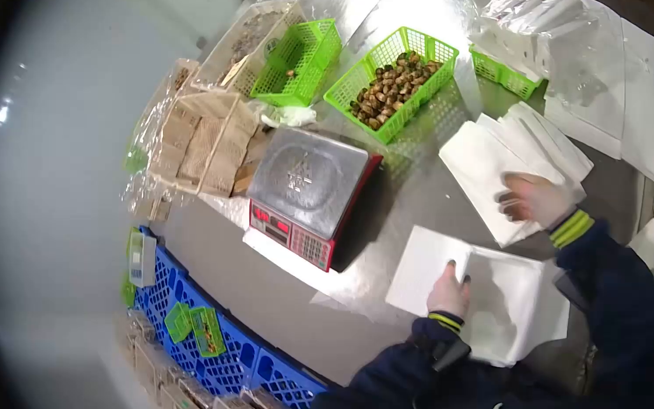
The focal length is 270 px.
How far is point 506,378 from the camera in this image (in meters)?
0.332

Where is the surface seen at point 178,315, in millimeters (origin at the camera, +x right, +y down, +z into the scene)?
(-1133, 779, 1650)

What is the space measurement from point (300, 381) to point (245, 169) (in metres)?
1.197

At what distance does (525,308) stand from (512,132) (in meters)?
0.418

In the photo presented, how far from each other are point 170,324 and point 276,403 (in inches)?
40.15

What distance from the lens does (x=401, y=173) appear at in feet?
2.227

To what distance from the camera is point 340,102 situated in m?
0.740

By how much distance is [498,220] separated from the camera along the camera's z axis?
51.9 centimetres

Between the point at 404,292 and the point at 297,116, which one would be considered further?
the point at 297,116

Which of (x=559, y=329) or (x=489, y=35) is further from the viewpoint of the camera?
(x=489, y=35)

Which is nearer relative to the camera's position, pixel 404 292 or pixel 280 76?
pixel 404 292

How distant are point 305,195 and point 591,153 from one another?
765 mm

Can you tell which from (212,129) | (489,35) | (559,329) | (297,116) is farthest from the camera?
(212,129)

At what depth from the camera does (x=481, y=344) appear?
1.435 ft

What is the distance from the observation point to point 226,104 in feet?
2.740

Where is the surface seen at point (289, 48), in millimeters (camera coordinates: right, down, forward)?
(-171, -596, 918)

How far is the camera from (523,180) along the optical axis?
1.109 ft

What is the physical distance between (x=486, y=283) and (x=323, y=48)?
848mm

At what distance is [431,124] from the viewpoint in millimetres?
663

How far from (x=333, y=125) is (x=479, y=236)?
1.679 feet

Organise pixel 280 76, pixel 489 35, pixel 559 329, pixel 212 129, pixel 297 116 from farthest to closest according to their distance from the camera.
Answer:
pixel 212 129 → pixel 280 76 → pixel 297 116 → pixel 489 35 → pixel 559 329

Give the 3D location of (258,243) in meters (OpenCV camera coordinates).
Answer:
(-0.217, 0.116, 0.818)

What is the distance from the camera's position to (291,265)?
749 millimetres
